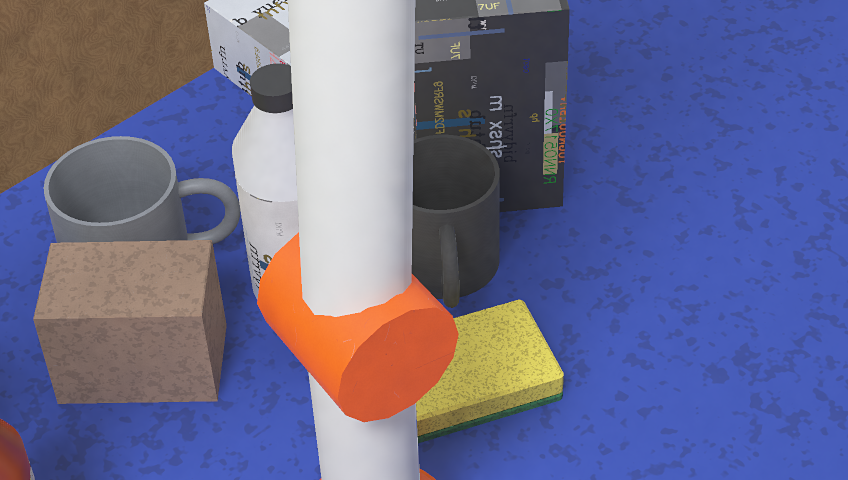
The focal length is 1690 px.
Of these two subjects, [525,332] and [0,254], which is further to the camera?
[0,254]

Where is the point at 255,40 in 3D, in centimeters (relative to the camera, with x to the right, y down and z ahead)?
(-11.9, -14.1, 119.2)

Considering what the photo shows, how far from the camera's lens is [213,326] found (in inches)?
40.45

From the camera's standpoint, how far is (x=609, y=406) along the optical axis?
1026 millimetres

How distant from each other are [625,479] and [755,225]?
0.233 meters

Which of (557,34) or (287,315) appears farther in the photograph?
(557,34)

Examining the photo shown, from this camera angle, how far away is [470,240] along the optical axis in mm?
1062

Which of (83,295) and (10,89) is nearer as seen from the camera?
(83,295)

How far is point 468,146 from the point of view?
42.81 inches

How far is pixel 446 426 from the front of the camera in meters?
1.008

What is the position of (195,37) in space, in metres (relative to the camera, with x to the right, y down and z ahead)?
(-0.231, -0.205, 1.708)

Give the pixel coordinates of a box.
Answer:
(498,87)

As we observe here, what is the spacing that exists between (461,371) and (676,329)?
0.148 metres

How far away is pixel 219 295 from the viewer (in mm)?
1054

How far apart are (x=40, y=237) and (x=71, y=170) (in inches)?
3.04

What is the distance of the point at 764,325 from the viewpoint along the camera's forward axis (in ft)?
3.507

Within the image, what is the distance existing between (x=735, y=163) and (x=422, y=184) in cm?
22.7

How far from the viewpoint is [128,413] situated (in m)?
1.035
